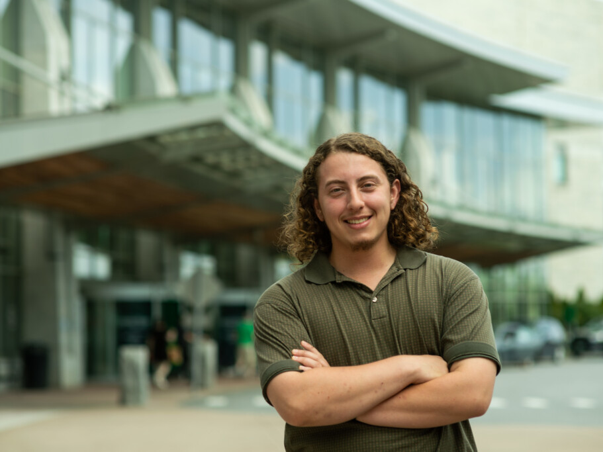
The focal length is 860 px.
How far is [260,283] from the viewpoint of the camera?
32.2 metres

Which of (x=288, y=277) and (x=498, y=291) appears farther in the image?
(x=498, y=291)

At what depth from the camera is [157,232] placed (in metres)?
28.5

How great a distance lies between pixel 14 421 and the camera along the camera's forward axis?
13883 mm

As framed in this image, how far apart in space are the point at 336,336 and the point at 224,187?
61.5 ft

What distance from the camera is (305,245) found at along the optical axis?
2.95 metres

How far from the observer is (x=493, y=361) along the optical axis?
267 cm

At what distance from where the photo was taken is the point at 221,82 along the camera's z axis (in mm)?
27175

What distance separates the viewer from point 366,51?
3341cm

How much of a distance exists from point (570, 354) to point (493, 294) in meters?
7.87

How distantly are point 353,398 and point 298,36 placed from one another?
94.9ft

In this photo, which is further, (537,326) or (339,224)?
(537,326)

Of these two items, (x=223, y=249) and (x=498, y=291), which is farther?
(x=498, y=291)

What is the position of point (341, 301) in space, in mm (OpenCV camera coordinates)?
(127, 237, 2713)

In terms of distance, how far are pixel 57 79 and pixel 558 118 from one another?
31.9 m

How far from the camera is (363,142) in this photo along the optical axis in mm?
2770

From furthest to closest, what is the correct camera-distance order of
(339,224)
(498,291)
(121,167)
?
1. (498,291)
2. (121,167)
3. (339,224)

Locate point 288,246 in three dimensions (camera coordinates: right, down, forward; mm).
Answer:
(-46, 75, 3144)

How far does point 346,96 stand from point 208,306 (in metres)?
9.85

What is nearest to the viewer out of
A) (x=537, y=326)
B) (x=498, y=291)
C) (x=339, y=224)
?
(x=339, y=224)

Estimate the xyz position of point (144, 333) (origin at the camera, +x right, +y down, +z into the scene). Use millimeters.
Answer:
(-4850, 3315, 26632)

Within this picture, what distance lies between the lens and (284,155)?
19075 mm

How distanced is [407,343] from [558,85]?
56.7 metres
